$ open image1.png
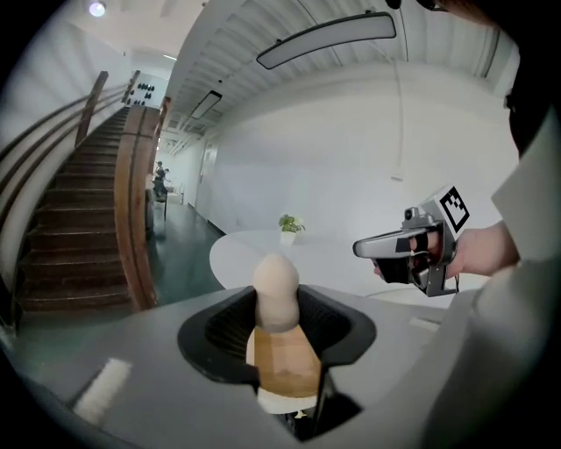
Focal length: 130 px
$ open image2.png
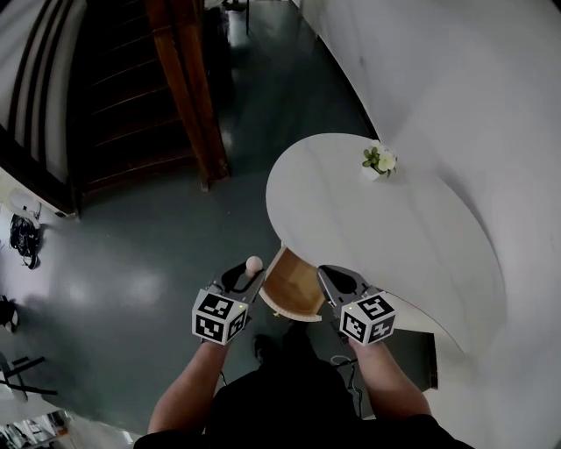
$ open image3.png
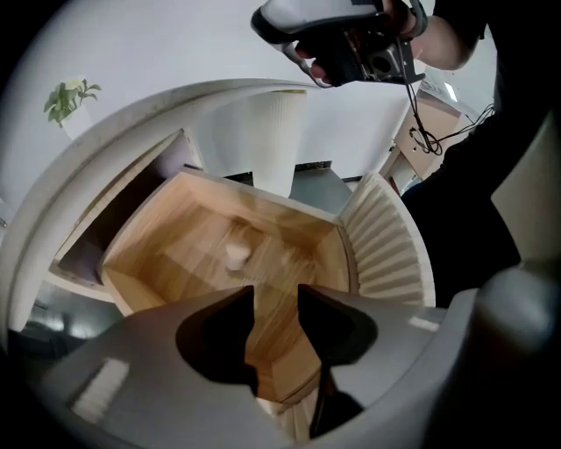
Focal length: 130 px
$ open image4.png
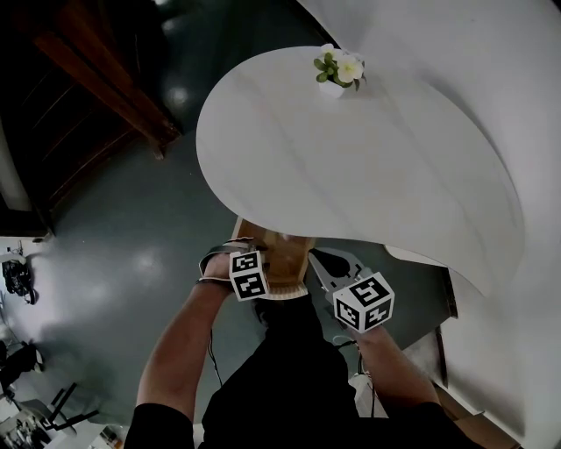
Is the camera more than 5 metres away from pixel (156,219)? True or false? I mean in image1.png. false
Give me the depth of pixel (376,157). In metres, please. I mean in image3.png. about 1.37 metres
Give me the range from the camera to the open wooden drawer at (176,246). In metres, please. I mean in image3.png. about 0.22 metres
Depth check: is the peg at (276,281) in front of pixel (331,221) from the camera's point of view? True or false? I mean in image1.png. true
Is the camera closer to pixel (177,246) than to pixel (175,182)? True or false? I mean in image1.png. true
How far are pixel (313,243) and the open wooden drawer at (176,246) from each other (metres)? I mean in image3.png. about 0.26 metres
